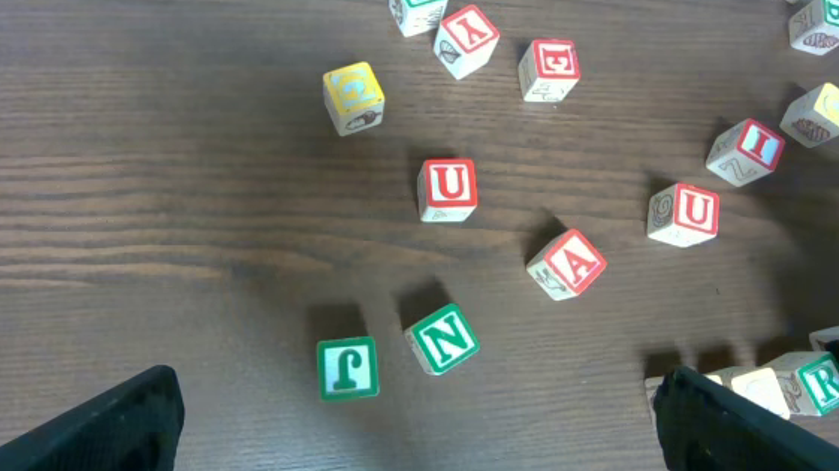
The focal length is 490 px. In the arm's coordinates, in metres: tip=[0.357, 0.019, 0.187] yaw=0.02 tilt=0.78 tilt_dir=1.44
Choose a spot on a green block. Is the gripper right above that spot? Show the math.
Green block: pixel (346, 355)
Where the gripper would land: (364, 387)
Offset right in the image ≈ -0.011 m
Offset up in the image ≈ 0.016 m
Image right, in the arm's axes = (cos(yaw), sin(yaw)) = (cos(0.02), sin(0.02)) = (1.000, 0.020)
Image up, in the arm's axes = (-sin(yaw), cos(yaw)) = (-0.020, 1.000)
Move = offset right · image right + offset up · image up = -0.011 · (1.000, 0.020) + 0.016 · (-0.020, 1.000) = (-0.011, 0.016) m
New position = tip + move = (0.357, 0.019) + (-0.011, 0.016) = (0.346, 0.035) m
Distance to move = √((-0.011)² + 0.016²) = 0.019 m
Lined up (within 0.02 m)? 0.019 < 0.02, so yes
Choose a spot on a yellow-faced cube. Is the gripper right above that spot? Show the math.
Yellow-faced cube: pixel (353, 90)
Where the gripper would land: (364, 387)
Offset right in the image ≈ -0.015 m
Offset up in the image ≈ 0.171 m
Image right, in the arm's axes = (cos(yaw), sin(yaw)) = (cos(0.02), sin(0.02)) = (1.000, 0.020)
Image up, in the arm's axes = (-sin(yaw), cos(yaw)) = (-0.020, 1.000)
Move = offset right · image right + offset up · image up = -0.015 · (1.000, 0.020) + 0.171 · (-0.020, 1.000) = (-0.018, 0.171) m
New position = tip + move = (0.357, 0.019) + (-0.018, 0.171) = (0.339, 0.190) m
Distance to move = √((-0.018)² + 0.171²) = 0.172 m
Lined up (within 0.02 m)? 0.172 ≥ 0.02, so no
